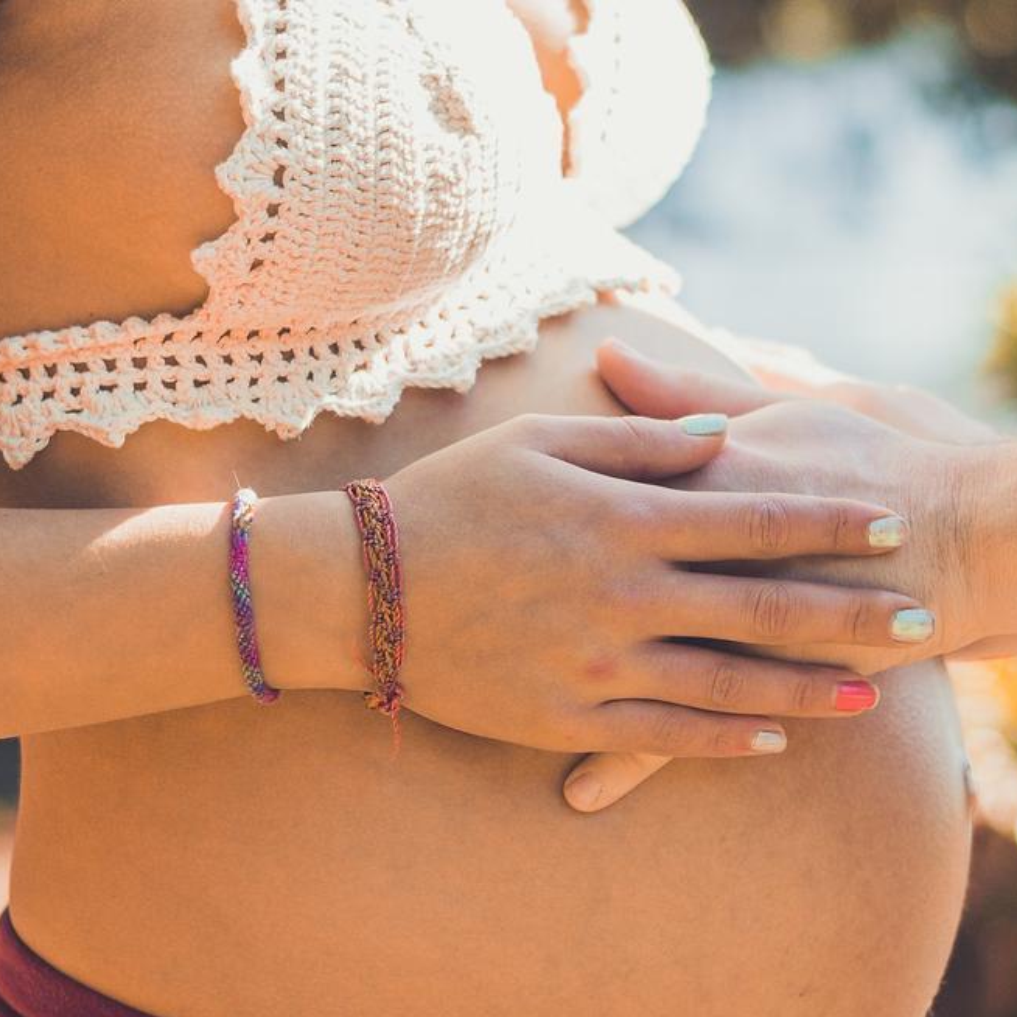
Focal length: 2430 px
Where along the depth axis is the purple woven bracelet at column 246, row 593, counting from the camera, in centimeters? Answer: 68.8 centimeters, roughly.
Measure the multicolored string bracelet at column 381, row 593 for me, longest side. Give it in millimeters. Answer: 75 millimeters or so.
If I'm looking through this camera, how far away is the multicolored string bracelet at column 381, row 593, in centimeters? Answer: I'd say 69.2 centimeters.
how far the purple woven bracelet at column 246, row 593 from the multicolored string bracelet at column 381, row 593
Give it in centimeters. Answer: That's roughly 3.8 centimeters.
